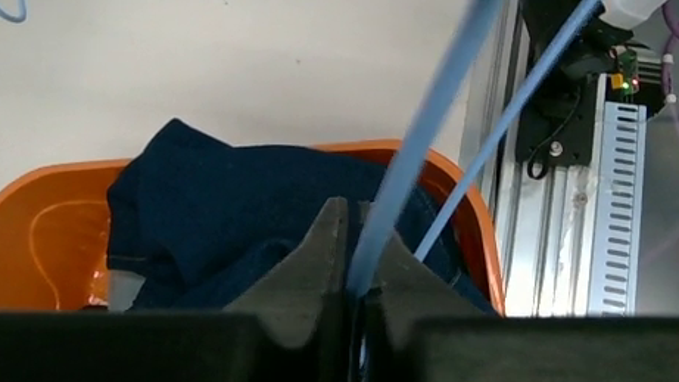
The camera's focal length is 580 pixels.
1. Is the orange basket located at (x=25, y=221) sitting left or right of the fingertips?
left
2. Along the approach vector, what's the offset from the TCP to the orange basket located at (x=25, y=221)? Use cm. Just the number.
15.7
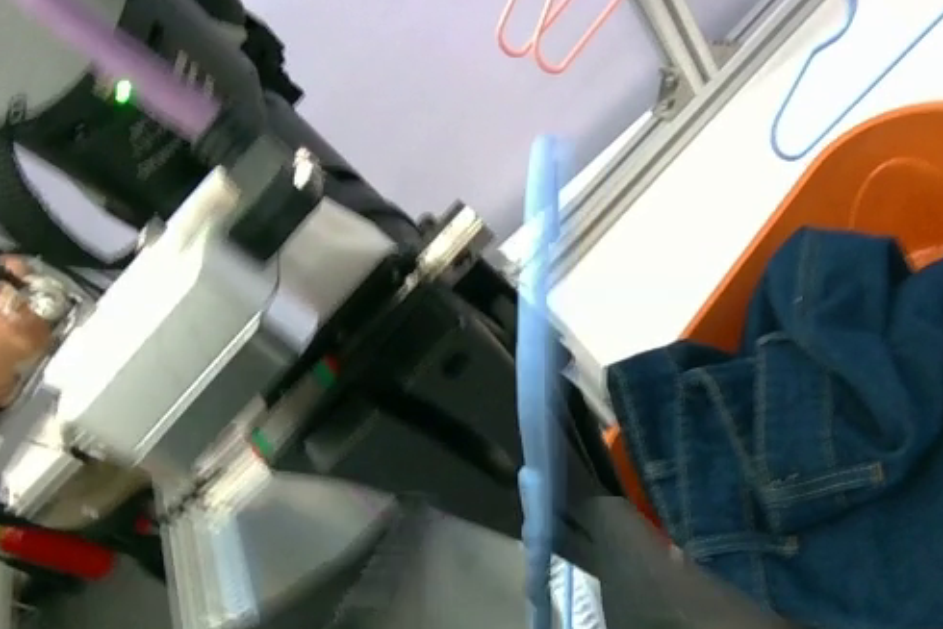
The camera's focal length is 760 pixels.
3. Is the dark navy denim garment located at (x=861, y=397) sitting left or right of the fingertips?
right
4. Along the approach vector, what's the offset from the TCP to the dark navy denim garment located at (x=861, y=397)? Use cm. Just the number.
17.0
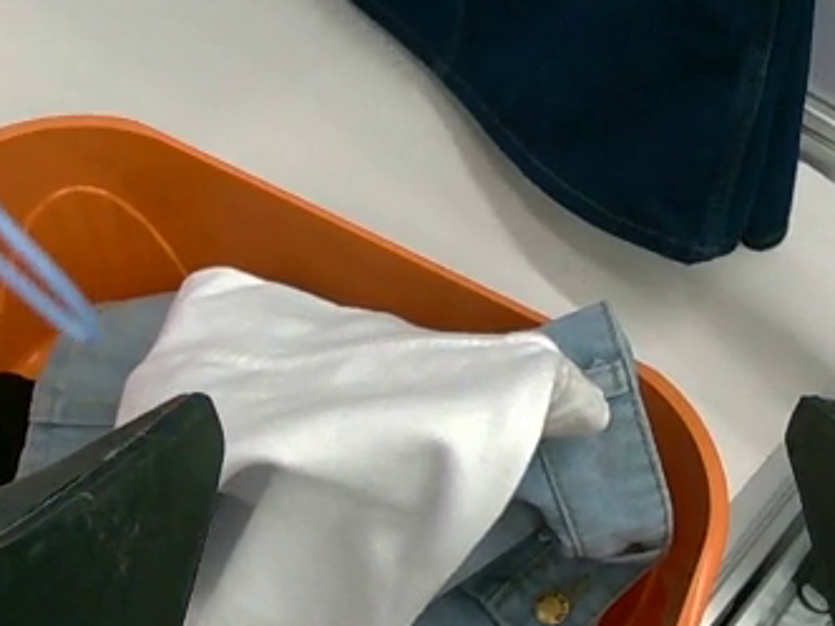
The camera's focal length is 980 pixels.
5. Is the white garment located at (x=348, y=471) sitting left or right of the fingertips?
left
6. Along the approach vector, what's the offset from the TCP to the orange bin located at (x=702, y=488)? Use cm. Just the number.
12.5
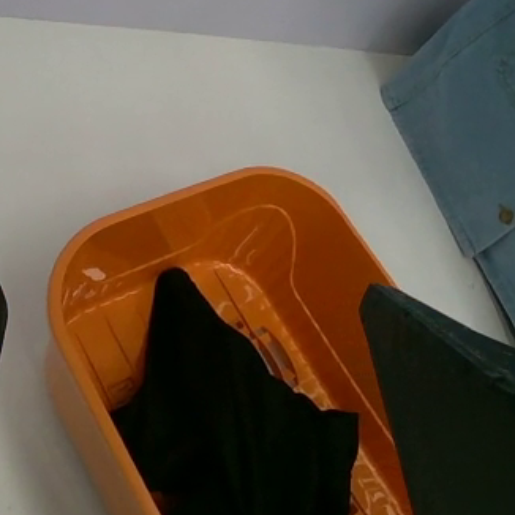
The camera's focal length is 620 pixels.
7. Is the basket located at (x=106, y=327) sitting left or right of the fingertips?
left
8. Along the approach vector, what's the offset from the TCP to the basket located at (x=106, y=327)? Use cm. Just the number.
20.4
